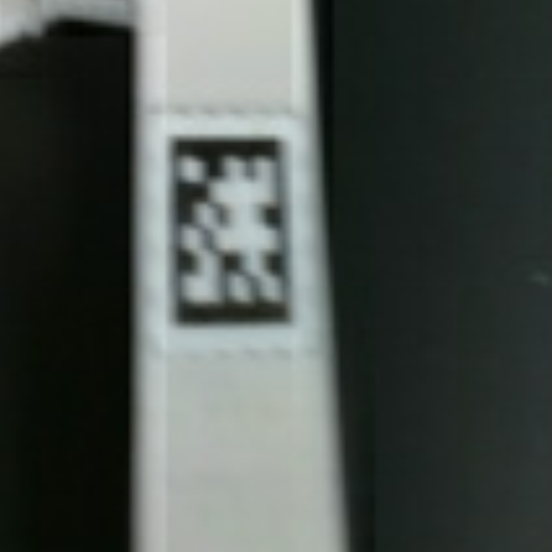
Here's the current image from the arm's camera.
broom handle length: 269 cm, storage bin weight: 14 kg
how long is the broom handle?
the broom handle is 269 cm long.
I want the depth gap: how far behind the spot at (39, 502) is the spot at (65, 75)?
1.7 in
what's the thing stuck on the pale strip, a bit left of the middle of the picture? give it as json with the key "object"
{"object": "black and white patterned marker tag"}
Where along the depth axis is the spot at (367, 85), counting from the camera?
8.2 in
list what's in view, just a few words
pale upright strip, patterned marker tag, dark background
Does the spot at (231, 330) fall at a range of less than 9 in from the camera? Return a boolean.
true
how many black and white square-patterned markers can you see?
there's one marker.
